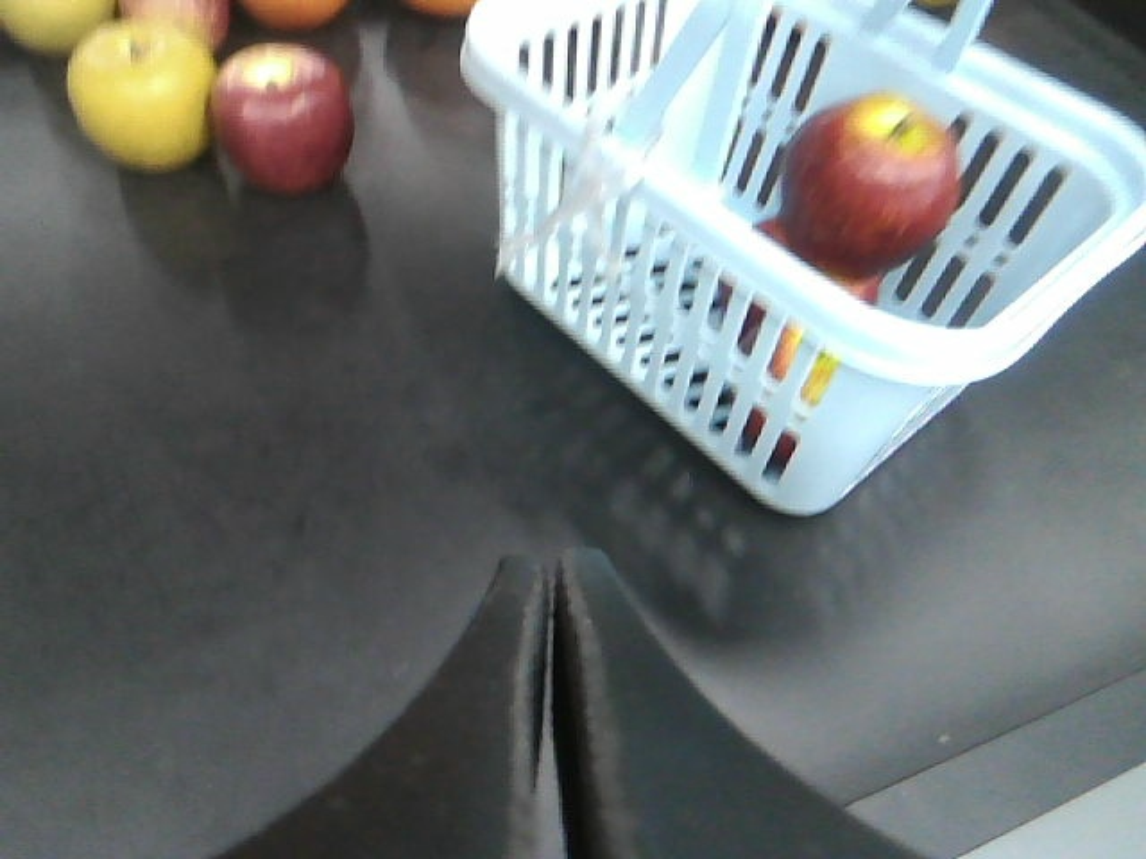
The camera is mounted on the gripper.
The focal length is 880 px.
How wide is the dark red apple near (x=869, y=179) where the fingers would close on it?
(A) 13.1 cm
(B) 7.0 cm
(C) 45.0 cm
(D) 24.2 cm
B
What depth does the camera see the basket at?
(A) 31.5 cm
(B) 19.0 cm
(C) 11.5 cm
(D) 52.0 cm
A
